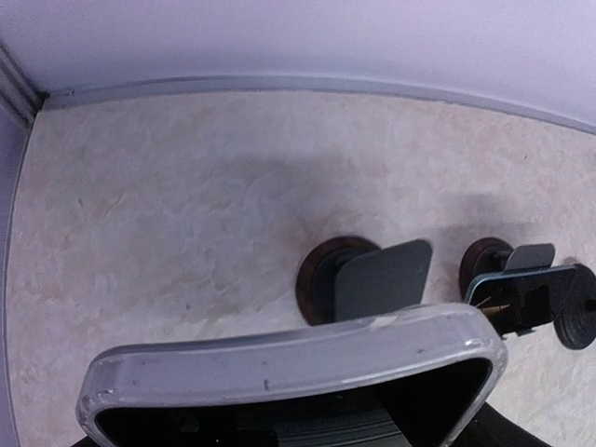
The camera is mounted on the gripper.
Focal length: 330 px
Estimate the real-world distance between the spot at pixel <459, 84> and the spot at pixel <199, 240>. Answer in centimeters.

37.6 centimeters

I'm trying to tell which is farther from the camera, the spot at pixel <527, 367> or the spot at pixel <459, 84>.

the spot at pixel <459, 84>

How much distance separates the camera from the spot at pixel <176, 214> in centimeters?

27.7 centimeters

